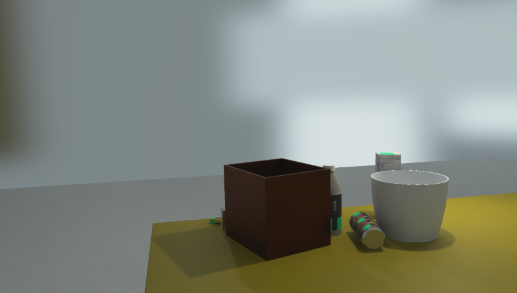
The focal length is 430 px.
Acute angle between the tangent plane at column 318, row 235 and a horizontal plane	90°
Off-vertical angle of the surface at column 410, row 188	1°
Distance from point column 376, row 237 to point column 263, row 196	27.6 cm
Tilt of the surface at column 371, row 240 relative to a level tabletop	90°
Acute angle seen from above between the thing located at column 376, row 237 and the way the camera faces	1°
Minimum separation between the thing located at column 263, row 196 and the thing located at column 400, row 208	12.9 cm
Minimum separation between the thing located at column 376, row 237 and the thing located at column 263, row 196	6.3 cm
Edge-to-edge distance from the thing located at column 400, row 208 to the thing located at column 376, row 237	1.3 cm
